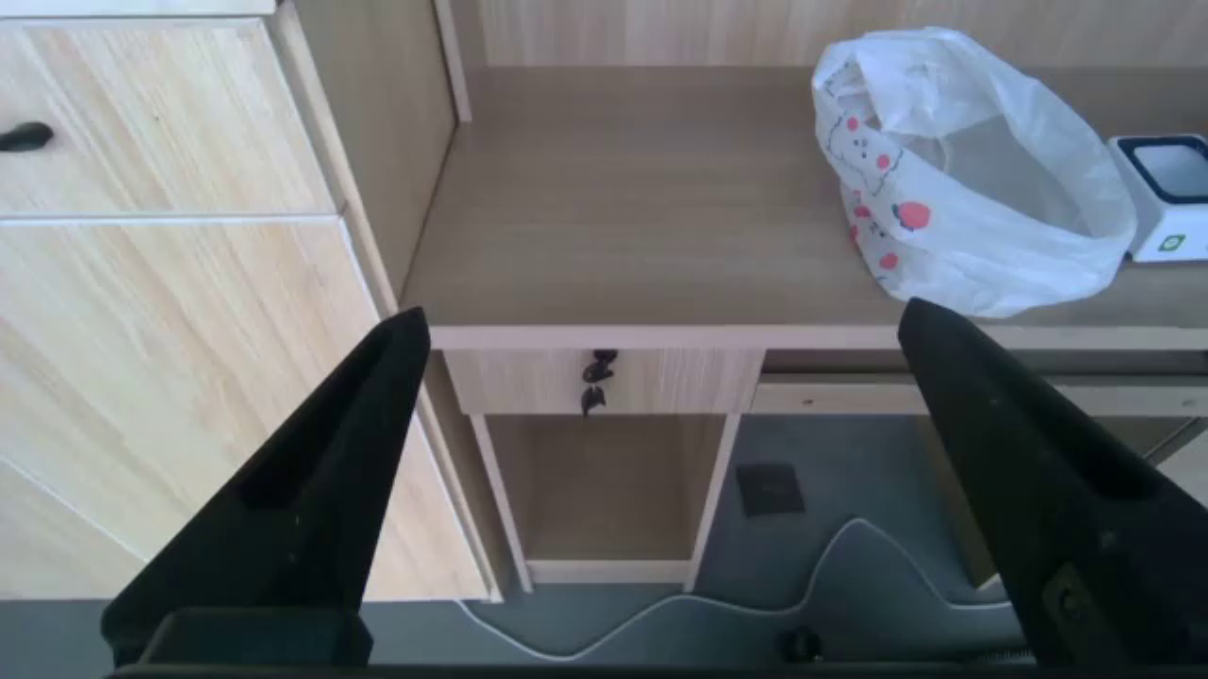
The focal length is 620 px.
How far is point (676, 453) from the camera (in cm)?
107.5
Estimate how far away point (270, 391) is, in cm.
56.9
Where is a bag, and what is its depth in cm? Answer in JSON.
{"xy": [991, 215], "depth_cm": 47.4}
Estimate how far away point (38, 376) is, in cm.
54.5
